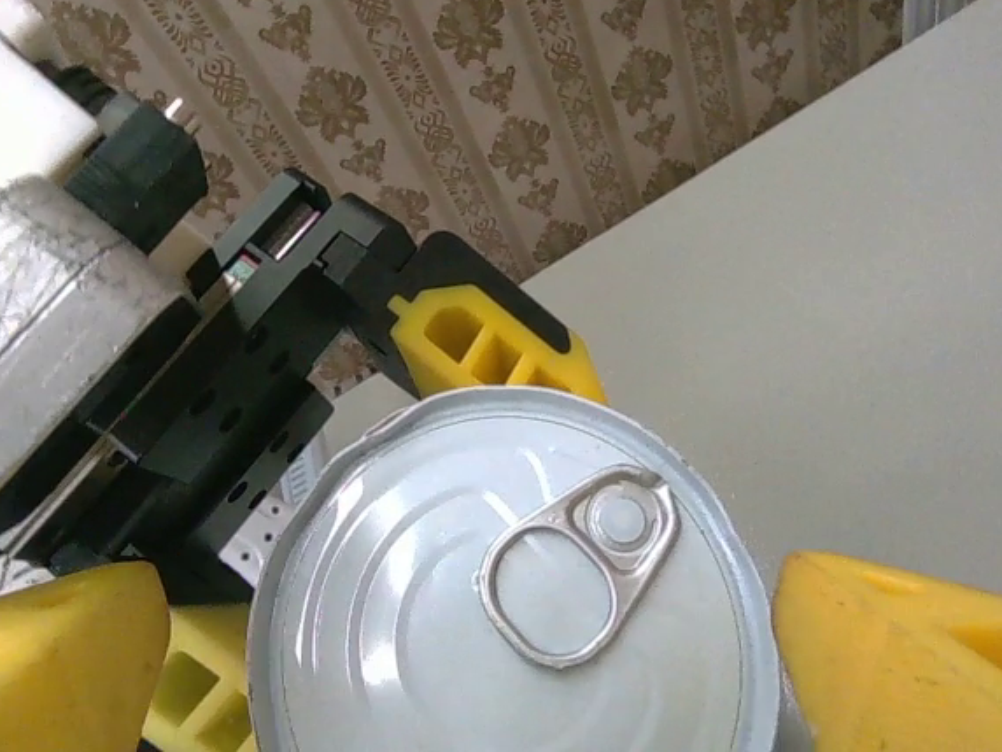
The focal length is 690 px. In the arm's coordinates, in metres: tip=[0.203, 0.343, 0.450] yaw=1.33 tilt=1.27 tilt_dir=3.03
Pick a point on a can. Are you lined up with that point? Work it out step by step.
Can: at (505, 575)
Spot straight below the gripper: (512, 637)
Offset right in the picture ≈ 0.001 m
Offset up in the picture ≈ 0.008 m
Picture right, in the arm's axes = (cos(yaw), sin(yaw)) = (cos(1.33), sin(1.33)) = (0.238, 0.971)
Picture up, in the arm's axes = (-sin(yaw), cos(yaw)) = (-0.971, 0.238)
Move = offset right · picture right + offset up · picture up = 0.001 · (0.238, 0.971) + 0.008 · (-0.971, 0.238) = (-0.008, 0.003) m
Target = tip + move = (0.203, 0.343) + (-0.008, 0.003) = (0.195, 0.346) m
Length of the move = √((-0.008)² + 0.003²) = 0.009 m
Lined up (within 0.02 m)? 0.009 < 0.02, so yes
